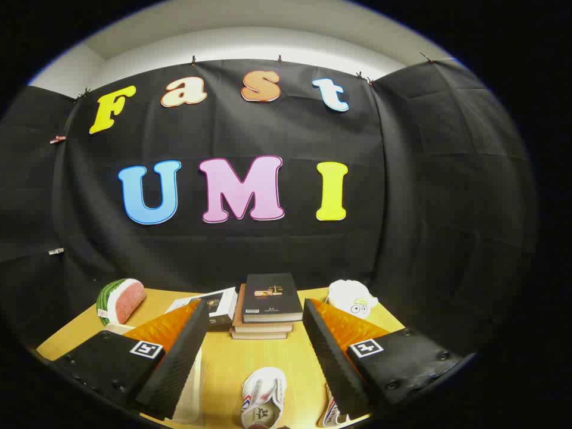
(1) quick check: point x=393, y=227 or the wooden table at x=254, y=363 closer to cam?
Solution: It's the wooden table at x=254, y=363.
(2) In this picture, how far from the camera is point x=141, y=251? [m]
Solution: Point x=141, y=251 sits about 0.749 meters away.
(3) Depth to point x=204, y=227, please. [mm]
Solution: The camera is 819 millimeters from point x=204, y=227.
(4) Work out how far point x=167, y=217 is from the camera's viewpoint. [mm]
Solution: 771 millimeters from the camera.
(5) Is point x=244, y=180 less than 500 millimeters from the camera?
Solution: nope
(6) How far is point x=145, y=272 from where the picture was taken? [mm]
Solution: It's roughly 756 millimeters from the lens.
